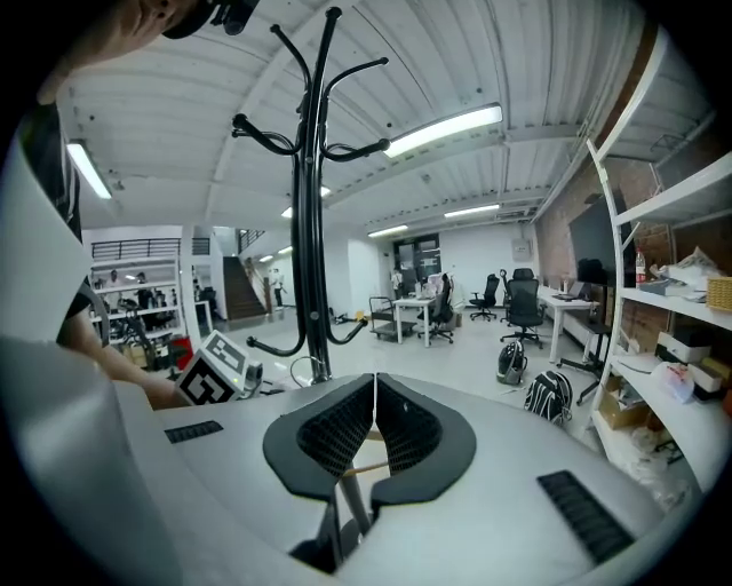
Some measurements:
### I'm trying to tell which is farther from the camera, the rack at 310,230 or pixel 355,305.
Pixel 355,305.

